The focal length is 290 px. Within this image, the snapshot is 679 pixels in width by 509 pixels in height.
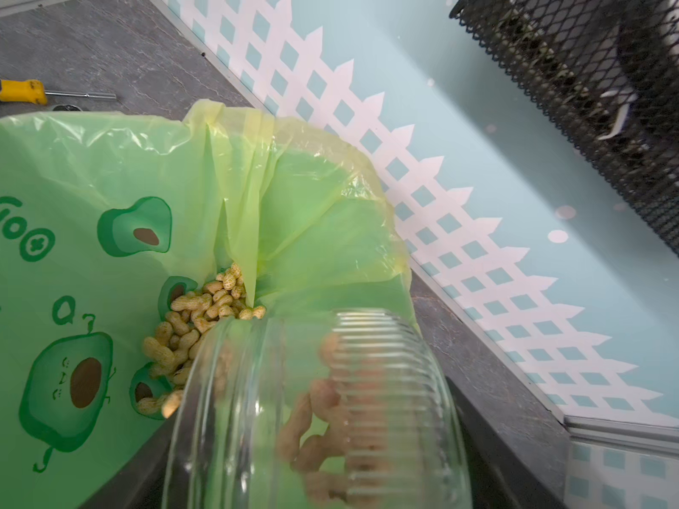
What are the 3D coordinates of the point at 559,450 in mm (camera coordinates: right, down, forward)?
(409, 343, 586)

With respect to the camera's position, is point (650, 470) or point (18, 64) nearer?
point (18, 64)

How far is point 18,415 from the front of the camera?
120 millimetres

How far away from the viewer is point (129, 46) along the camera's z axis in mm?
406

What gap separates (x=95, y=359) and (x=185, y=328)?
74 millimetres

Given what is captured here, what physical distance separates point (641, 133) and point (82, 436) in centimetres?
37.1

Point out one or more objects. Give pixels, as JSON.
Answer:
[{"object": "clear jar", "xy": [309, 396]}]

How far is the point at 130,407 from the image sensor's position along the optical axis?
19.8 cm

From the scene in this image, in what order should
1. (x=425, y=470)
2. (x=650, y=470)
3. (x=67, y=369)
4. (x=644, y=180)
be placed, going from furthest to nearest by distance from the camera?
1. (x=650, y=470)
2. (x=644, y=180)
3. (x=67, y=369)
4. (x=425, y=470)

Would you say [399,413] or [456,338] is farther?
[456,338]

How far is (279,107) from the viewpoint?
51.0cm

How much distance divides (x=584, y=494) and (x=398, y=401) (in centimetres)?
74.6

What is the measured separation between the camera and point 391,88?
1.320ft

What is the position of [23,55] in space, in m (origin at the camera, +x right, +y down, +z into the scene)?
(-0.419, -0.246, 0.331)

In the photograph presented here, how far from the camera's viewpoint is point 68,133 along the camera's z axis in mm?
113

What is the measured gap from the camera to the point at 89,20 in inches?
15.27

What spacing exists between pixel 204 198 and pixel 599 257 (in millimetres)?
497

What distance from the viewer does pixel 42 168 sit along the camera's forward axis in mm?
113
